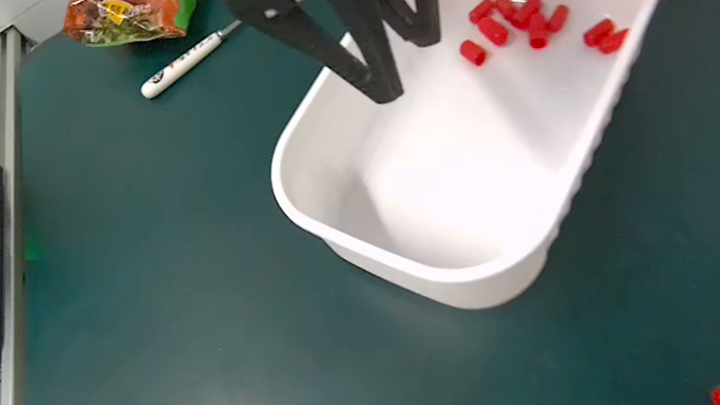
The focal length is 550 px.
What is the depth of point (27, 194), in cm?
49.9
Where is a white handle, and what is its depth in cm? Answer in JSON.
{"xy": [211, 41], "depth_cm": 50.9}
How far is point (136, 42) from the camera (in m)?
0.565
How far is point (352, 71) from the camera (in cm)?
24.8
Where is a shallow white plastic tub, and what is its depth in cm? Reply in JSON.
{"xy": [433, 184], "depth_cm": 36.5}
